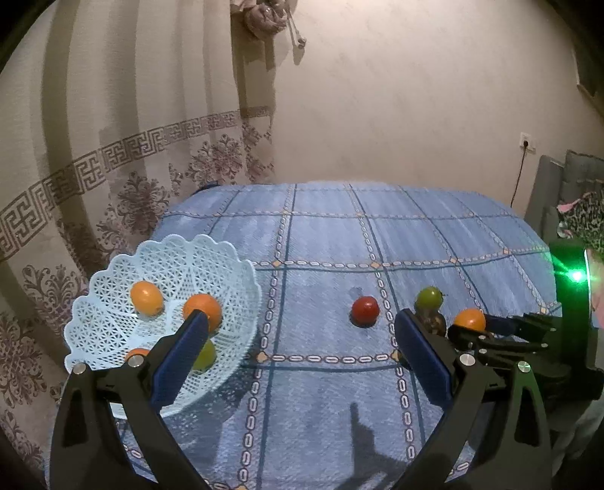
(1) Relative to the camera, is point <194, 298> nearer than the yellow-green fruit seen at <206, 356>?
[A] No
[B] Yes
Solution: A
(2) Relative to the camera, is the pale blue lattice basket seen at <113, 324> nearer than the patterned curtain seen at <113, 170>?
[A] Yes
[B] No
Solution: A
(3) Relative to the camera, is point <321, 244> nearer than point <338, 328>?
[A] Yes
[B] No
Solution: B
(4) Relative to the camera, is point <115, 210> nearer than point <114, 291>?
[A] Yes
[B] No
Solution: B
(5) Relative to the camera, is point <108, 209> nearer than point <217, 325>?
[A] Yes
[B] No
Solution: B
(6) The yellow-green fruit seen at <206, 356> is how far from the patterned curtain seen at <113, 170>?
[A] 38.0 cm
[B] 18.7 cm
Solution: A
